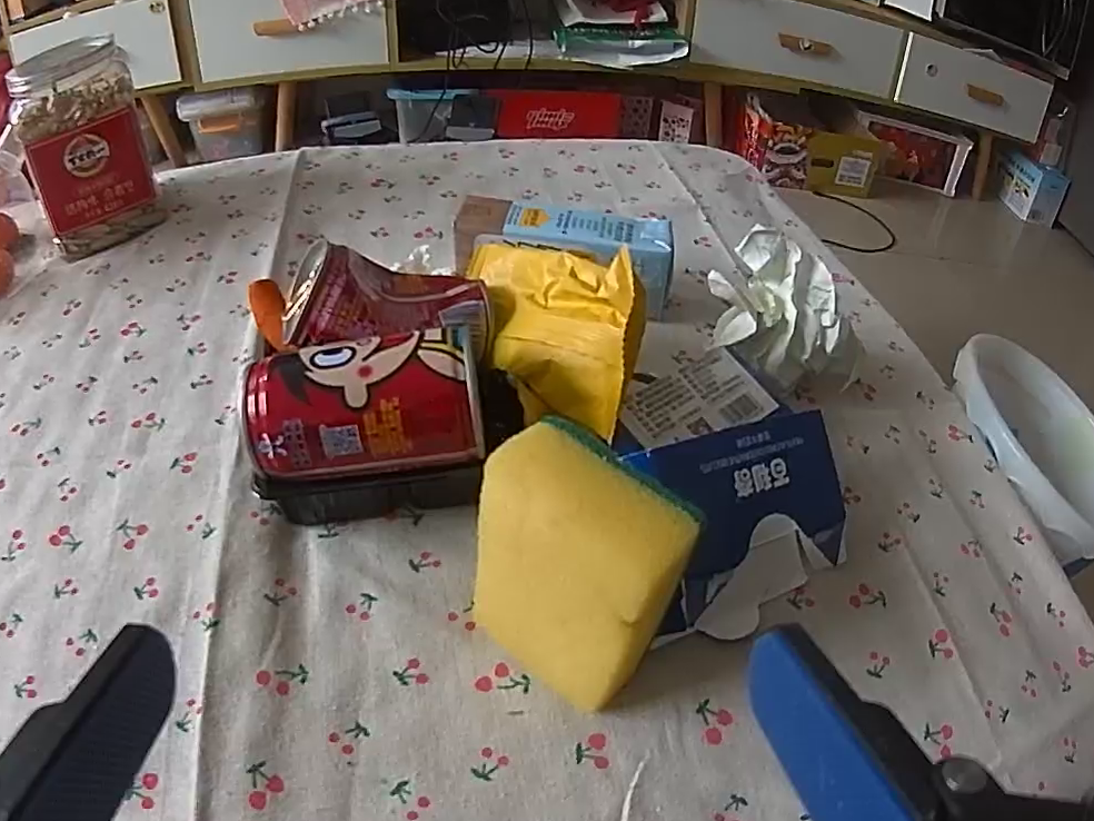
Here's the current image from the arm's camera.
Input: Which would a lidar pulse from the camera bounce back from later: the yellow wrapper or the sponge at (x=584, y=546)?
Output: the yellow wrapper
Input: Suppose a leash fixed at the camera lets a toy go as far as the sponge at most. Could the toy get to the yellow wrapper?
Output: no
Input: Working up from the photo's lower edge, would the sponge be met later than the yellow wrapper?
Output: no
